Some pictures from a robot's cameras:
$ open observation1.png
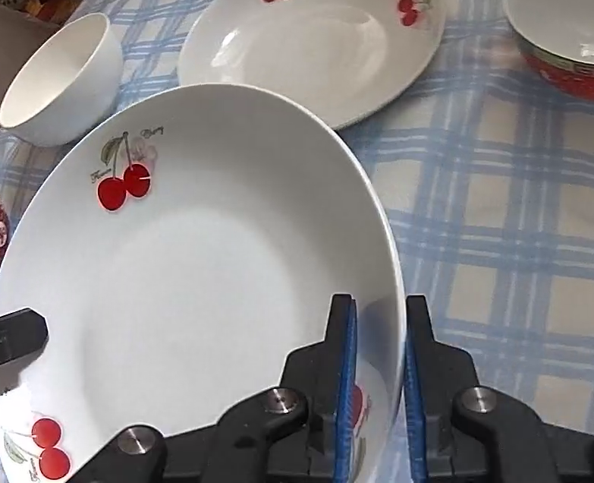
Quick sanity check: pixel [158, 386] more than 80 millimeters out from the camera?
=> yep
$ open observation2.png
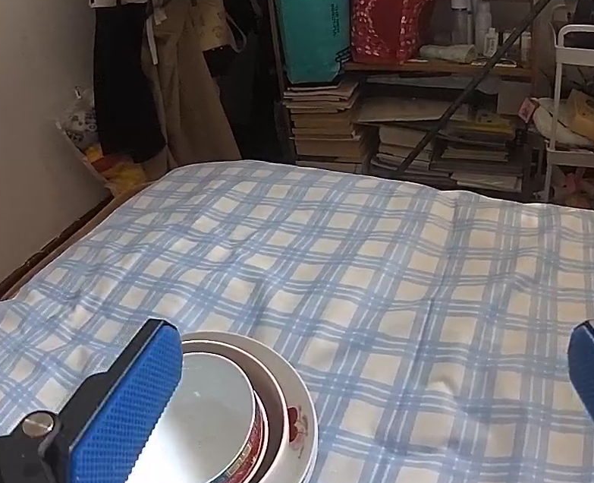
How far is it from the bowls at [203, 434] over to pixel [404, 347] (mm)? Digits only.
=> 202
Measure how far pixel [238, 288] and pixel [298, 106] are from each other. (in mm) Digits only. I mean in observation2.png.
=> 853
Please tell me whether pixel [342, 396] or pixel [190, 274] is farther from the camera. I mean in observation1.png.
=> pixel [190, 274]
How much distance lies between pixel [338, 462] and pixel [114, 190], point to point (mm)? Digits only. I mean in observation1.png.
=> 161
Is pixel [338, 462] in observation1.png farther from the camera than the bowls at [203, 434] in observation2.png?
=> nope
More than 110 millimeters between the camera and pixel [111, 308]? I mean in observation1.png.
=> yep
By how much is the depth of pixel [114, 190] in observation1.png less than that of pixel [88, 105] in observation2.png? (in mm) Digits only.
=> 1042
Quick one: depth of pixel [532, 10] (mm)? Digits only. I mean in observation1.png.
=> 229
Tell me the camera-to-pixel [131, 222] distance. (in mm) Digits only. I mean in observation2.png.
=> 668
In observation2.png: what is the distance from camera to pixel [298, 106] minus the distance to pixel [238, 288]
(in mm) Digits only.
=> 743
